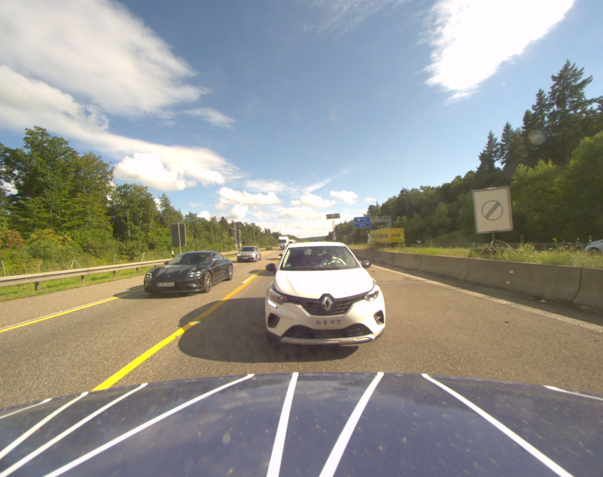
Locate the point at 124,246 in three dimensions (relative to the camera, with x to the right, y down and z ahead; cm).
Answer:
(-1908, 91, 2677)

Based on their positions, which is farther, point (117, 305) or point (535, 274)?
point (117, 305)

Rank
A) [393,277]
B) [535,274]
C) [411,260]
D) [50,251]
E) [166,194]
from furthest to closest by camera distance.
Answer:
[166,194]
[50,251]
[411,260]
[393,277]
[535,274]

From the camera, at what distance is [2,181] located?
172 ft

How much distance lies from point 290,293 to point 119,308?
621 cm

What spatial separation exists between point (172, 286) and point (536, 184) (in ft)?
128

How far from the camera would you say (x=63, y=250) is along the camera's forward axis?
1872 centimetres

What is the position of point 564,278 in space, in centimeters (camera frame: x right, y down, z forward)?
(616, 94, 601)

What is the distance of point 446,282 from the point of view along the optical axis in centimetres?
978

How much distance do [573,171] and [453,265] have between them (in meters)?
27.5

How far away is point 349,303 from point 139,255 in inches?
1173

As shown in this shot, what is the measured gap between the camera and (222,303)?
288 inches

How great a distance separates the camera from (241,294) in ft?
28.1

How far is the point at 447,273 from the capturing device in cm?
1042

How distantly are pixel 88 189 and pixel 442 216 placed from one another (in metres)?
87.1

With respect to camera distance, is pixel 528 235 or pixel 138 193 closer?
pixel 528 235

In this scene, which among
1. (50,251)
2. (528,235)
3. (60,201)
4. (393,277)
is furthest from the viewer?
(60,201)

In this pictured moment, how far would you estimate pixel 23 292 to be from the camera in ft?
33.5

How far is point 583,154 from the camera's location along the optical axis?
24807 millimetres

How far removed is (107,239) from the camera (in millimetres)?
25205

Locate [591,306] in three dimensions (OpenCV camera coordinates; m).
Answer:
(5.99, 1.41, 5.29)

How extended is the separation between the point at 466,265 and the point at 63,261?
25417 millimetres

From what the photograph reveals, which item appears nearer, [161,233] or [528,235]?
[528,235]
